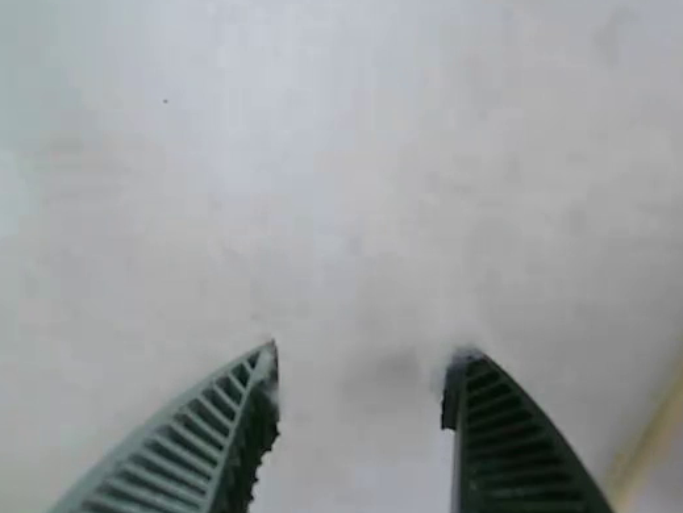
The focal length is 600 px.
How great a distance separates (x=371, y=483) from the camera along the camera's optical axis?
0.14 meters

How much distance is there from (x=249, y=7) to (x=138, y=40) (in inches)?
1.02

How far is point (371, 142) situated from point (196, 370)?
0.07 m

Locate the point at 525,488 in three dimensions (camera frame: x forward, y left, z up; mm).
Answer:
(94, -28, -35)

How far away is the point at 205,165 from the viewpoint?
0.13 metres

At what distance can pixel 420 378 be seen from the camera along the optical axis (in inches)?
5.26

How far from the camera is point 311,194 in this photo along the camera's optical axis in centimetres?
13.2

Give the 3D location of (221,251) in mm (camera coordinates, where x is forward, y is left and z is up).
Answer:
(134, 27, 1)

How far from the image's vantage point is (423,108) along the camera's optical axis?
0.13 meters

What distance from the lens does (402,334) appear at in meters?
0.13

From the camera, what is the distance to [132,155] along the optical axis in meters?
0.13

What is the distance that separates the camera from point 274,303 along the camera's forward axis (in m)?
0.13

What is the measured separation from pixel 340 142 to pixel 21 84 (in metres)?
0.07

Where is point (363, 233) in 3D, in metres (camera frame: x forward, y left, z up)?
(0.132, -0.005, 0.005)

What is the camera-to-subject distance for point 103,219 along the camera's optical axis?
13.5 centimetres

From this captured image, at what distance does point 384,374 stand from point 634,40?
0.09 m

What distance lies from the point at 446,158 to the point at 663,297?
54mm

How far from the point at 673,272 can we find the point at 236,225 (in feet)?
0.31
